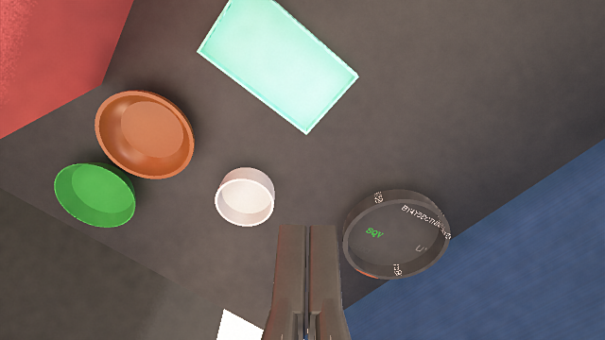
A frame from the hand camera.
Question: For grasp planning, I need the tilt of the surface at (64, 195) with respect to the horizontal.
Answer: 66°

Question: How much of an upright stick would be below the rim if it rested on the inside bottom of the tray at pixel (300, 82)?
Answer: 0.8 centimeters

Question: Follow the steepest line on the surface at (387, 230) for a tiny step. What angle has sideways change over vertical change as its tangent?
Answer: 90°

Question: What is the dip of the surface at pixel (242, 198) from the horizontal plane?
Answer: 0°

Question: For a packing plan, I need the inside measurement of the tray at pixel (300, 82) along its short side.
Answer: 6.1 centimeters

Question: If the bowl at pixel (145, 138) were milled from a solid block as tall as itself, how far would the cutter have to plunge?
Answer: 1.6 centimeters

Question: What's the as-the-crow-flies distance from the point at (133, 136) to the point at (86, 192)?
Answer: 8.6 centimeters

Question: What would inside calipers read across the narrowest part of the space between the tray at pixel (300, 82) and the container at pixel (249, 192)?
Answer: 5.9 centimeters

